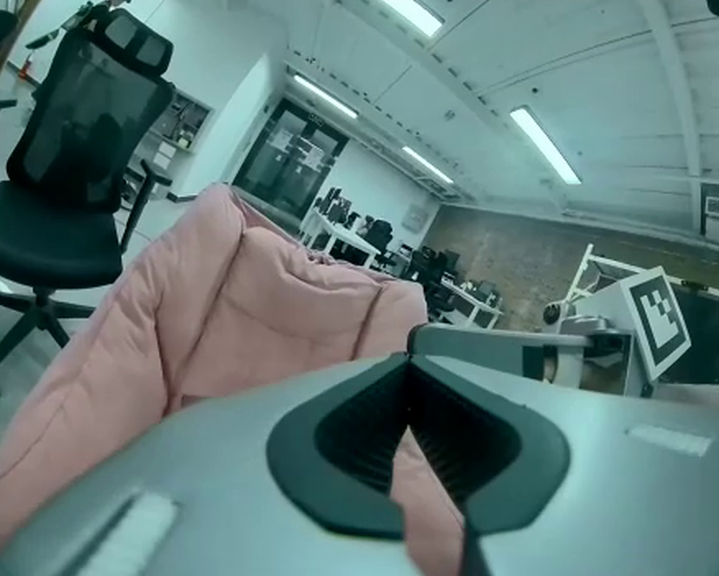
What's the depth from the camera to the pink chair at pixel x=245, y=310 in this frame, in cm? I'd say 56.0 cm.
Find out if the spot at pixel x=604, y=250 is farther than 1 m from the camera Yes
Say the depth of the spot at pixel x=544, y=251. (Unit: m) Its depth is about 3.239 m.
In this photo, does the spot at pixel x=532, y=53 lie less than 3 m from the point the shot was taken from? Yes
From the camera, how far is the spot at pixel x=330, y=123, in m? I'd estimate 4.445 m.
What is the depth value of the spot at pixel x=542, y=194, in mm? About 3259 mm.
